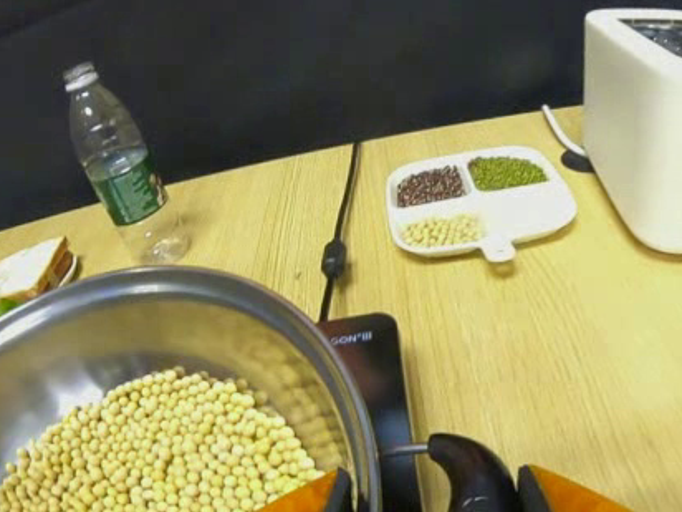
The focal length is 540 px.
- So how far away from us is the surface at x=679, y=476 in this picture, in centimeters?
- Close to 19.0 centimeters.
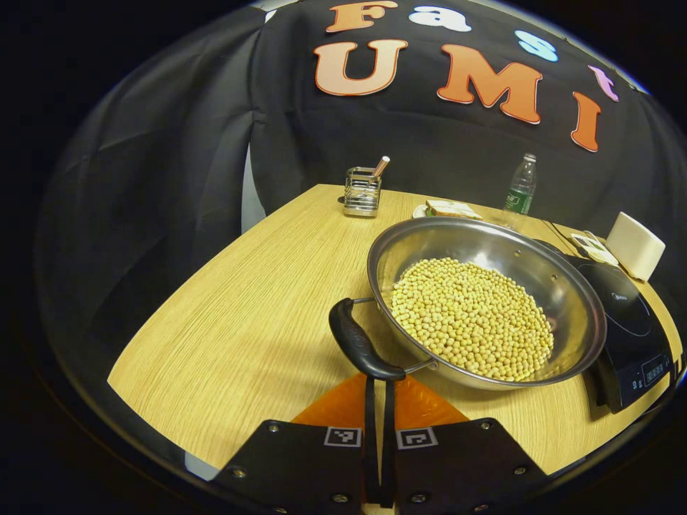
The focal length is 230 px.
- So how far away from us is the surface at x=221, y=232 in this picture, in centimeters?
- Close to 68.3 centimeters.
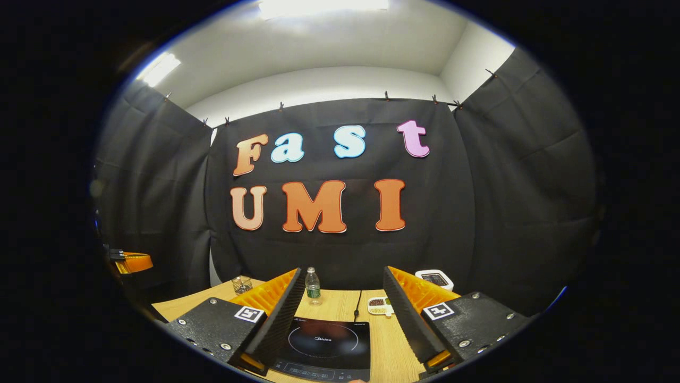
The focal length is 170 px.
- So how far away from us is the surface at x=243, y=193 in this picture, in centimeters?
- Close to 93.8 centimeters.
